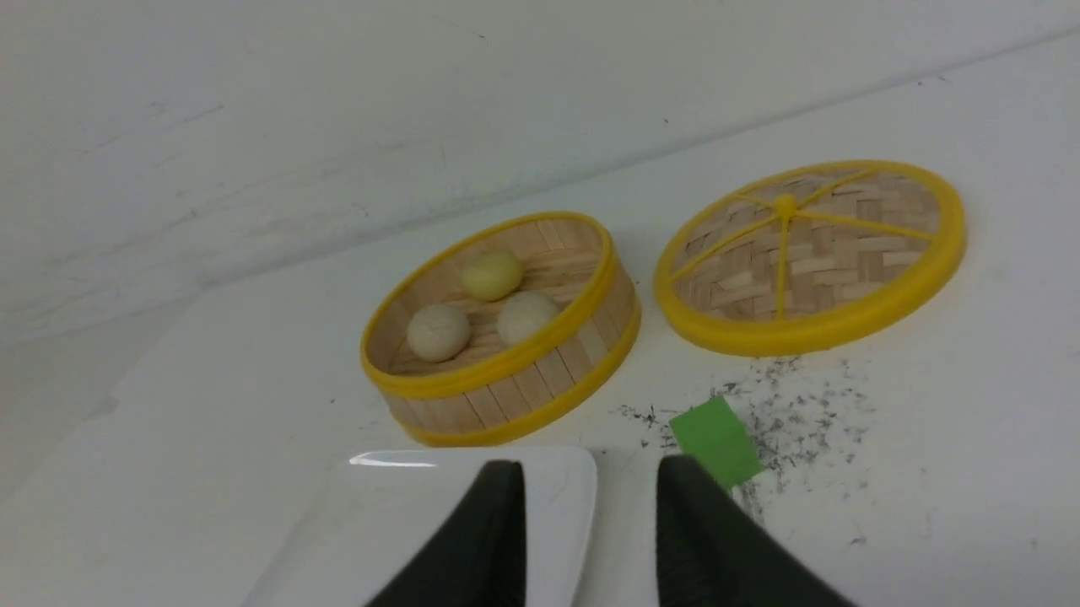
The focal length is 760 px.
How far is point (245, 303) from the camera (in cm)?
92.8
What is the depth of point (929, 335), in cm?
42.7
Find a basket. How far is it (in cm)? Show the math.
Location: (506, 397)
Edge pixels: (385, 398), (623, 267)
Apparent size = √((623 - 385)² + (398 - 267)²) = 272 px
True size ≈ 18.6 cm
Distance from the camera = focal length × true size / apparent size = 760 × 18.6 / 272 = 52.0 cm
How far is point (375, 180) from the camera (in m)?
0.801
